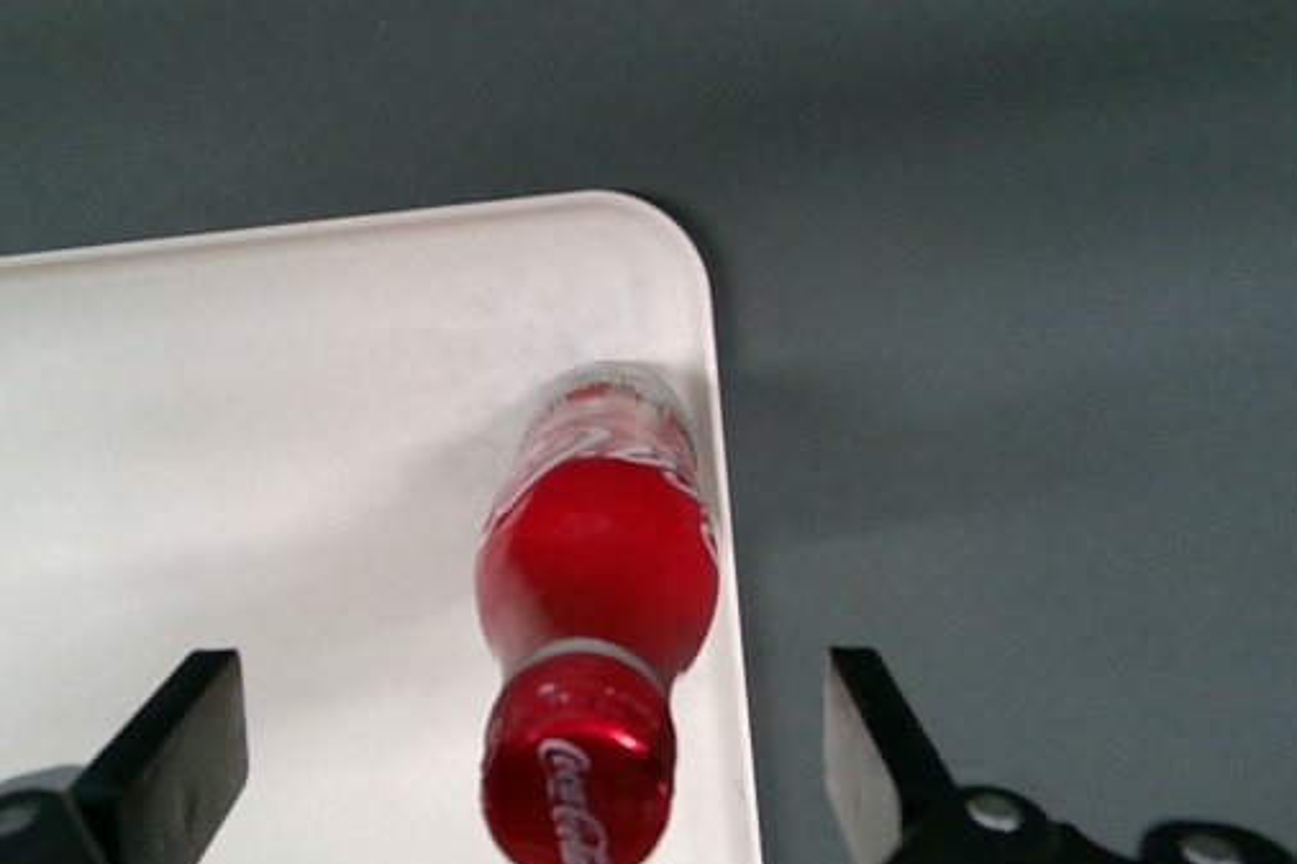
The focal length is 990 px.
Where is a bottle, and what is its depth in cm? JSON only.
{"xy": [601, 547], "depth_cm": 19.1}
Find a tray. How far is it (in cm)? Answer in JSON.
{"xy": [57, 470], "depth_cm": 31.4}
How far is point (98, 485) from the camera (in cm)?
31.4
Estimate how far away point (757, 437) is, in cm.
31.0
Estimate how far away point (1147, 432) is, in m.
0.31
